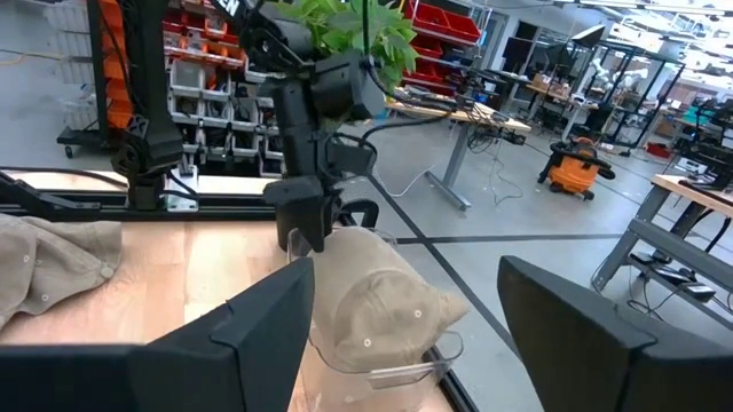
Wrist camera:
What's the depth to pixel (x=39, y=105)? About 282.1 centimeters
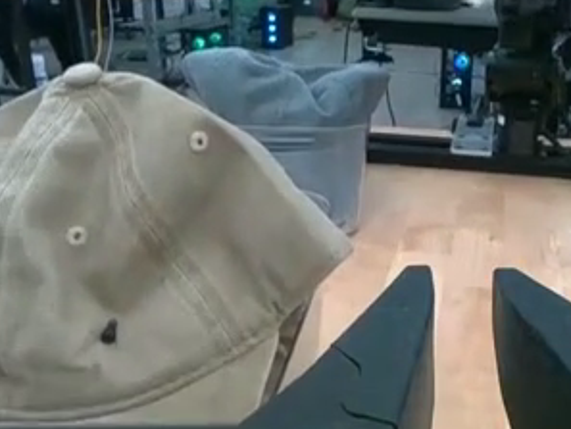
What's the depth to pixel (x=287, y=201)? About 25.1 centimeters
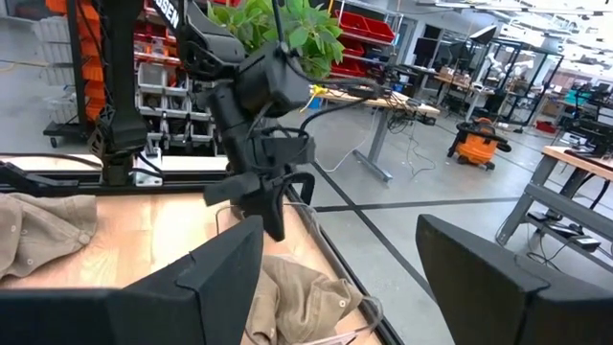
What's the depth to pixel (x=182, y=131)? About 224.9 centimeters
